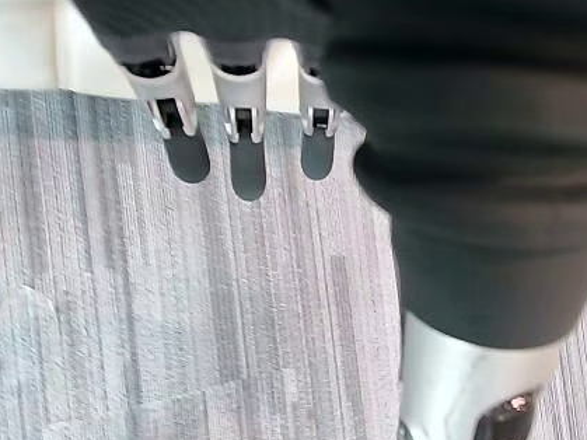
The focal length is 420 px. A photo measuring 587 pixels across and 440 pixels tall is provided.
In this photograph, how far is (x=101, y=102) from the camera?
590 millimetres

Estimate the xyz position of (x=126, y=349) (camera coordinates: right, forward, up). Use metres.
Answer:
(-0.212, 0.541, -0.165)

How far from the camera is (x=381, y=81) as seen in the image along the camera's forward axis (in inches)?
1.99

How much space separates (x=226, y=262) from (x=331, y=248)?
0.166 m

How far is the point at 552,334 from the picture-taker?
0.192 feet

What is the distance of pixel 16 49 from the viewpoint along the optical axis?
1.344 feet

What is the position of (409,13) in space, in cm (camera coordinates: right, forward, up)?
(1.2, 4.6, 2.1)

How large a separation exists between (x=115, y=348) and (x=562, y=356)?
85.9 centimetres

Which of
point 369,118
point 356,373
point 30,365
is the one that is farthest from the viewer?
point 356,373

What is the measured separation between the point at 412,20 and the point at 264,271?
579mm

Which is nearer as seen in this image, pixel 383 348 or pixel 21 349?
pixel 21 349

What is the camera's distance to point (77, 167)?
22.26 inches

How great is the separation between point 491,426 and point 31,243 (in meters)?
0.581

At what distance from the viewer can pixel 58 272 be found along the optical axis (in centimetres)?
53.5

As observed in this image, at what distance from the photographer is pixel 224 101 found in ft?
0.509

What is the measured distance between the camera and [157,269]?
0.570m

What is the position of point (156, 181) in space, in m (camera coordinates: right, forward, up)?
(-0.183, 0.593, 0.050)

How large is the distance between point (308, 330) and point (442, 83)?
1.977ft

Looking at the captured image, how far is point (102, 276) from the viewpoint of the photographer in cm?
55.0

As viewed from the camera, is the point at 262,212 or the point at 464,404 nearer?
the point at 464,404

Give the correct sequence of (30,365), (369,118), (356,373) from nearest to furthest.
(369,118) < (30,365) < (356,373)

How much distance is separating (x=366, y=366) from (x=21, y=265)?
19.14 inches
